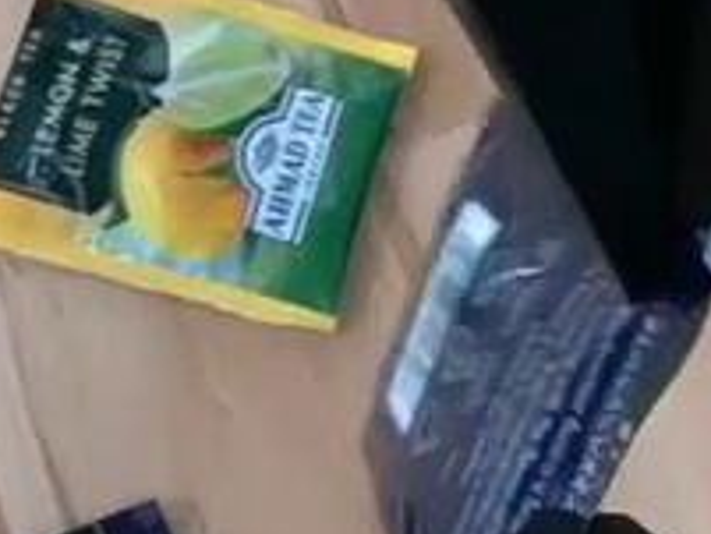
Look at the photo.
### For this image, determine the depth of point (143, 72). (in inches)
9.6

### For this image, determine the depth of point (578, 221). (in inches)
4.4

### For this image, determine the depth of point (596, 122). (in inches)
3.6

